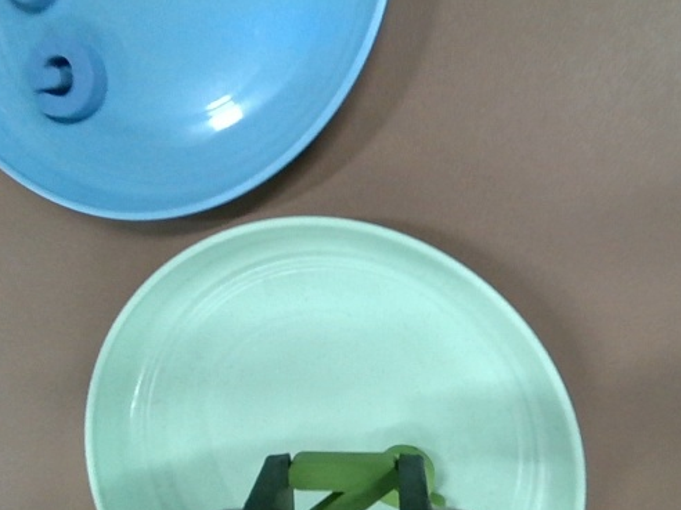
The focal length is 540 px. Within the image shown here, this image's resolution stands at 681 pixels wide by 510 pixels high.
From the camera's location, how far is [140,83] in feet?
0.769

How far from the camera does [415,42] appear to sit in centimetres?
21.1

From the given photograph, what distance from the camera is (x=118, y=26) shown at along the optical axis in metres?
0.235

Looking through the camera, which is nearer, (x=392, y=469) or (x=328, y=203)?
(x=392, y=469)

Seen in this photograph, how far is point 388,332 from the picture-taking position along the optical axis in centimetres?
21.7

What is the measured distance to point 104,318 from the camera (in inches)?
10.08

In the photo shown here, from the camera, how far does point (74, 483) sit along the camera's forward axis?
0.884ft

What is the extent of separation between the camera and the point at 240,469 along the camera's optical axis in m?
0.240

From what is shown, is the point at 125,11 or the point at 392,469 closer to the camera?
the point at 392,469

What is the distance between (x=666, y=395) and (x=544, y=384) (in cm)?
5.5

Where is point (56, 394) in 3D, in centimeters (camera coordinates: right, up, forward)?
(-13.9, -6.9, 26.7)

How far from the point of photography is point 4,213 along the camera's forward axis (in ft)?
0.869

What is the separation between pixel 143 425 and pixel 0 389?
9.1 centimetres

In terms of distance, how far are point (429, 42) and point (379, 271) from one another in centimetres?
9.1

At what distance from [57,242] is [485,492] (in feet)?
0.728

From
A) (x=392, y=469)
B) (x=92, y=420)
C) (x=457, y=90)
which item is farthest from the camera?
(x=92, y=420)

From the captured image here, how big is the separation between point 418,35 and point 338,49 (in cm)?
3.2

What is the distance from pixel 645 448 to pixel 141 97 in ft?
0.825

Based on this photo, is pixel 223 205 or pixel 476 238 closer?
pixel 476 238

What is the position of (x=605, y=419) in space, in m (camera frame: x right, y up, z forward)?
(0.106, -0.066, 0.202)

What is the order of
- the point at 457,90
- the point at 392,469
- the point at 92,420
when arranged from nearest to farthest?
the point at 392,469, the point at 457,90, the point at 92,420

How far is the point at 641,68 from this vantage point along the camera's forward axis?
7.49 inches

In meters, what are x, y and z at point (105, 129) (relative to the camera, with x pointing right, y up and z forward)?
(-0.099, 0.053, 0.237)
